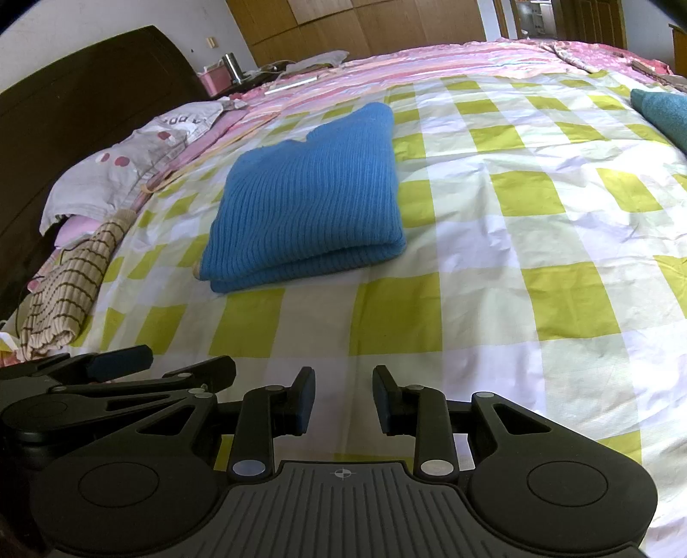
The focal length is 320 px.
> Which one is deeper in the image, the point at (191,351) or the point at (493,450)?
The point at (191,351).
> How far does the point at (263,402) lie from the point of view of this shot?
8 centimetres.
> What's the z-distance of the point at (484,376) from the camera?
15 centimetres.
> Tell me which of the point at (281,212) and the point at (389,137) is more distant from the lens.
The point at (389,137).
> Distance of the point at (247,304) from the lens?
25 centimetres.
